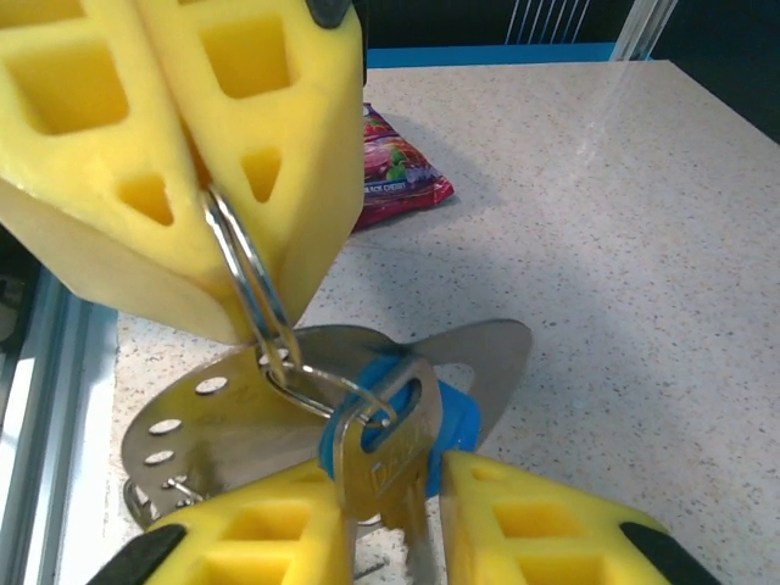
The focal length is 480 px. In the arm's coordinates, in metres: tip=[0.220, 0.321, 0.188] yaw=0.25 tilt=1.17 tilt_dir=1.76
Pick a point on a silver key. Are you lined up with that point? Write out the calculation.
Silver key: at (380, 478)
Going straight down, the gripper lands at: (398, 474)
Offset right in the image ≈ -0.005 m
Offset up in the image ≈ -0.005 m
Image right, in the arm's axes = (cos(yaw), sin(yaw)) = (cos(0.25), sin(0.25)) = (0.969, 0.247)
Image up, in the arm's axes = (-sin(yaw), cos(yaw)) = (-0.247, 0.969)
Move = offset right · image right + offset up · image up = -0.005 · (0.969, 0.247) + (-0.005) · (-0.247, 0.969) = (-0.004, -0.006) m
New position = tip + move = (0.220, 0.321) + (-0.004, -0.006) = (0.216, 0.315) m
Distance to move = √((-0.004)² + (-0.006)²) = 0.007 m
Lined up (within 0.02 m)? 0.007 < 0.02, so yes
